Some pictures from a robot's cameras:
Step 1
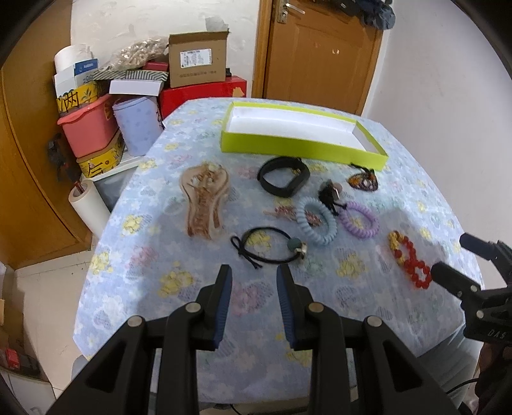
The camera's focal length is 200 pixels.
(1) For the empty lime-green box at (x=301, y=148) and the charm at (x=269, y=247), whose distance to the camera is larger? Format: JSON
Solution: {"estimate": "empty lime-green box"}
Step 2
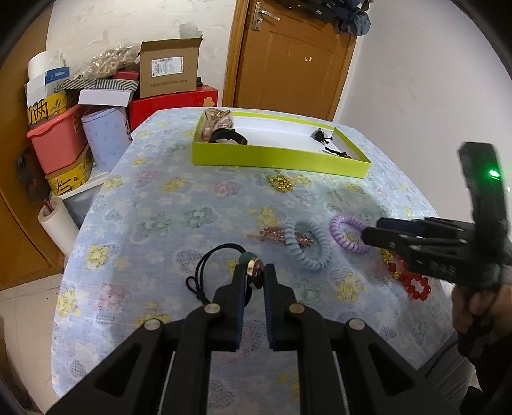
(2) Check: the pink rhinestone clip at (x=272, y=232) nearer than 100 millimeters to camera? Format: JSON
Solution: {"estimate": false}
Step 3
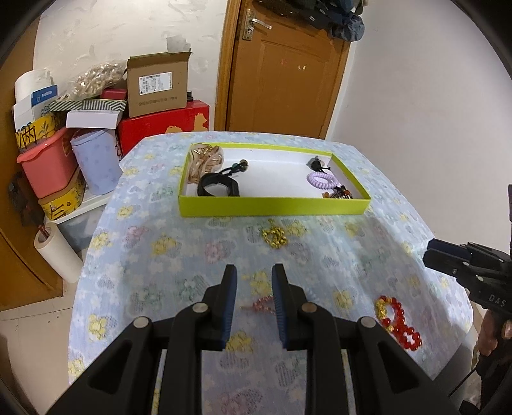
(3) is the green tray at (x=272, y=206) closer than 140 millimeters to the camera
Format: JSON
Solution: {"estimate": false}
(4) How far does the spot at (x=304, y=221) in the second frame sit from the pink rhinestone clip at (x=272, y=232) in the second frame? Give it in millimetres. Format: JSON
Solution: {"estimate_mm": 36}
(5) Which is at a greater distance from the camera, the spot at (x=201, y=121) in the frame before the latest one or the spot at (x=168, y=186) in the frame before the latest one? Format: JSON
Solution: {"estimate": "spot at (x=201, y=121) in the frame before the latest one"}
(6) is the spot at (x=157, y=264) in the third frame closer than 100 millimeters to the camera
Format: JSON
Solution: {"estimate": false}
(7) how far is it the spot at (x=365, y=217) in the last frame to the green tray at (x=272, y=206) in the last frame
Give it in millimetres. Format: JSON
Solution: {"estimate_mm": 167}
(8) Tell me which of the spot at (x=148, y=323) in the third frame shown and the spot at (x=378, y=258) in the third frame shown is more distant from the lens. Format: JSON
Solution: {"estimate": "spot at (x=378, y=258) in the third frame shown"}
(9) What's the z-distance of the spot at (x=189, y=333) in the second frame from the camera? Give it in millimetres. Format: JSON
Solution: {"estimate_mm": 62}
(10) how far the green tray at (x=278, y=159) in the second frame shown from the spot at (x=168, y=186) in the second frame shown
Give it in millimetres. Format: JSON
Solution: {"estimate_mm": 146}
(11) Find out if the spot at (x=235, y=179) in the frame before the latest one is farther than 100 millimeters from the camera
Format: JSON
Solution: {"estimate": true}
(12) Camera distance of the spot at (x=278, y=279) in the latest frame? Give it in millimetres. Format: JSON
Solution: {"estimate_mm": 100}
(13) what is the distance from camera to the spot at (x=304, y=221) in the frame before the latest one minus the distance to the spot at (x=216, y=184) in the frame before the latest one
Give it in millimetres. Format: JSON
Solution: {"estimate_mm": -33}
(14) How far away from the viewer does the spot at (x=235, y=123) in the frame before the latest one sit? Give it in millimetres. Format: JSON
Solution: {"estimate_mm": 348}
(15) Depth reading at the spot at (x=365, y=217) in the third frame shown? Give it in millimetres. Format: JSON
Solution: {"estimate_mm": 286}
